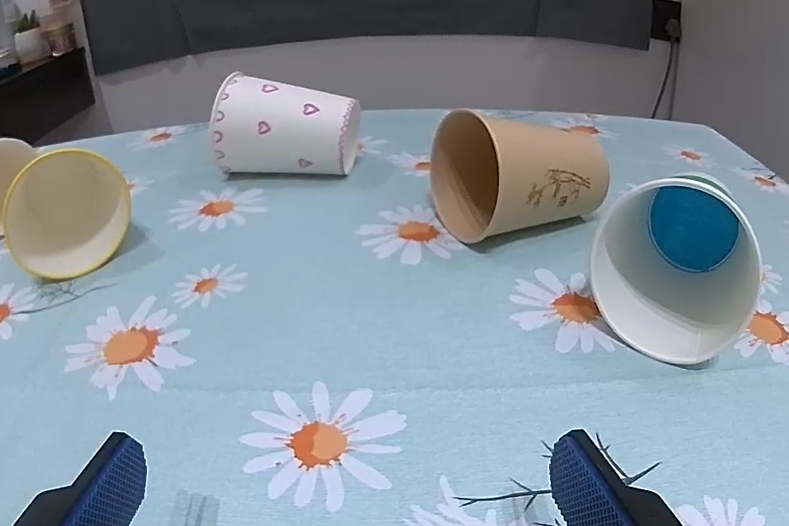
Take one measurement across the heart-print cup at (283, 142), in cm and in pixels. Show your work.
Actual size ~ 6.4 cm
Opposite edges: (283, 175), (284, 83)
Size in the image = sqrt((284 - 283)**2 + (175 - 83)**2) = 92 px
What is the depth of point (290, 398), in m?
0.195
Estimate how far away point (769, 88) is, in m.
0.571
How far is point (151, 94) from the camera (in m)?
1.023
